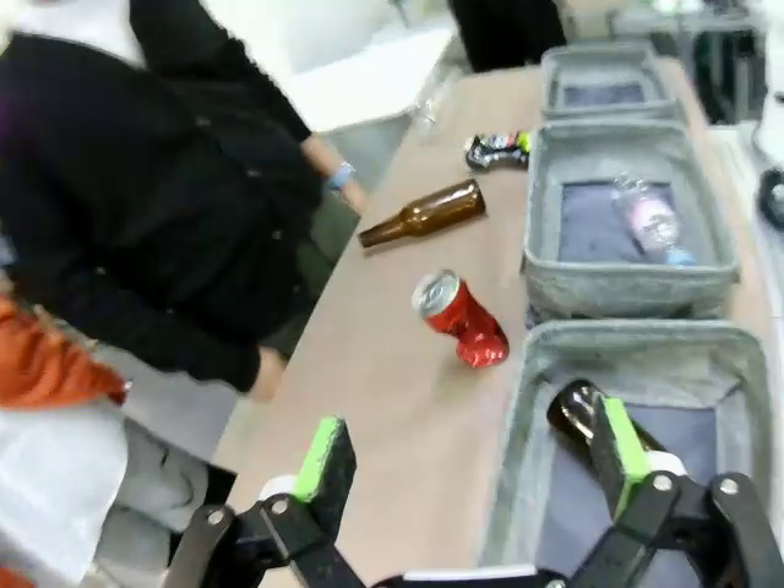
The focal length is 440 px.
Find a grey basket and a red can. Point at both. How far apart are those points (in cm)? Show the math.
Grey basket: pixel (576, 152), depth ≈ 57.8 cm
Red can: pixel (442, 299), depth ≈ 40.0 cm
Offset across the image ≈ 30.5 cm
Depth offset = 57.8 - 40.0 = 17.8 cm
Distance = sqrt(offset across the image^2 + depth offset^2) = sqrt(30.5^2 + 17.8^2) = 35.3 cm
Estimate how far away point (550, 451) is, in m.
0.38
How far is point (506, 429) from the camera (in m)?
0.33
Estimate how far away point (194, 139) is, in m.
0.55
